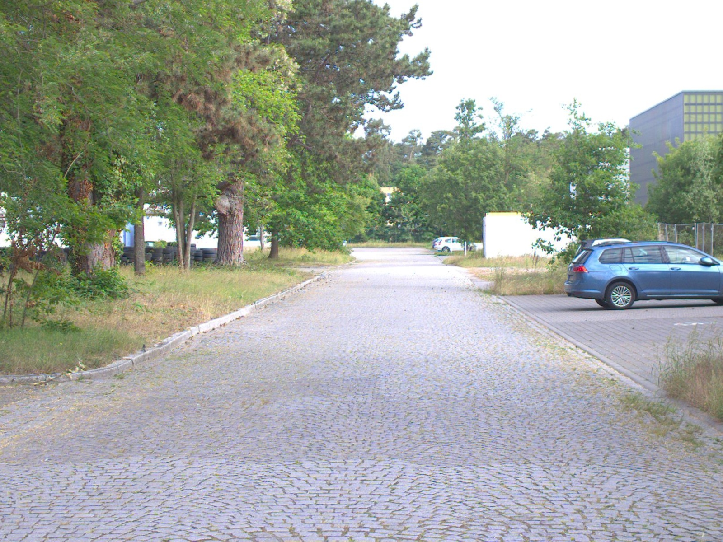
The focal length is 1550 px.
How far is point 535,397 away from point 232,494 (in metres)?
6.70

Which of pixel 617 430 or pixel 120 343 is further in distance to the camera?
pixel 120 343

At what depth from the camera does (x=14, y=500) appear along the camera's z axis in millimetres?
9217

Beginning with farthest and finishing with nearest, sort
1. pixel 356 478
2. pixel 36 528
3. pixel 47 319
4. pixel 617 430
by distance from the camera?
pixel 47 319 → pixel 617 430 → pixel 356 478 → pixel 36 528

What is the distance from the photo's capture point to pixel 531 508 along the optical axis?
8973 mm

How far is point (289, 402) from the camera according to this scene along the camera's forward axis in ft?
47.9

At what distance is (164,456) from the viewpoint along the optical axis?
11.2 meters

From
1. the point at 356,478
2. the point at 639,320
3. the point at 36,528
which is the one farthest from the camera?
the point at 639,320

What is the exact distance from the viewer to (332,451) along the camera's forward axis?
11.1 metres

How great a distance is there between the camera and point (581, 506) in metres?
9.12

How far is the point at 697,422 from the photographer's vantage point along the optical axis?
13.7 meters

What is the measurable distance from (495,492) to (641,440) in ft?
10.2

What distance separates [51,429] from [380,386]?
3998mm

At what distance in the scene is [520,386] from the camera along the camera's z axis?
16664 mm

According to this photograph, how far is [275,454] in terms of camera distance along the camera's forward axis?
11.0 m

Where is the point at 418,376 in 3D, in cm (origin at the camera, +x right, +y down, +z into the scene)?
(64, 118, 1734)

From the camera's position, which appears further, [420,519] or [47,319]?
[47,319]

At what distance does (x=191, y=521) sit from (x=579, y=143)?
128ft

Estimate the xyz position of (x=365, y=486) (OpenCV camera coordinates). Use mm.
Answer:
(24, 1323, 9576)

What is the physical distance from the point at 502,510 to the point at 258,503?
140 centimetres

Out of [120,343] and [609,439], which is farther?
[120,343]

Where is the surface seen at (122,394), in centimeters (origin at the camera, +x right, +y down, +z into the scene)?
(-252, 129, 1632)

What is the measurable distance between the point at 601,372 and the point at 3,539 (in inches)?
474
